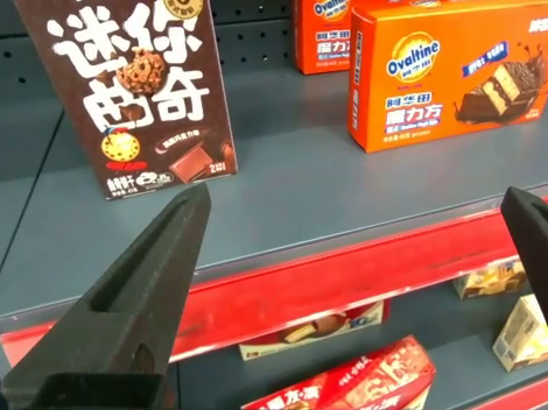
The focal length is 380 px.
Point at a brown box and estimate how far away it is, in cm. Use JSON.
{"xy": [135, 82], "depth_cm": 22.6}
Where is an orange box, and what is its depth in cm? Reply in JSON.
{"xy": [462, 70], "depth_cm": 29.7}
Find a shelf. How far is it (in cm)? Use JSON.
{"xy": [310, 198], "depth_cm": 26.7}
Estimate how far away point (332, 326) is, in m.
0.648
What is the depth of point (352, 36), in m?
0.277
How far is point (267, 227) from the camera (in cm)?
24.3
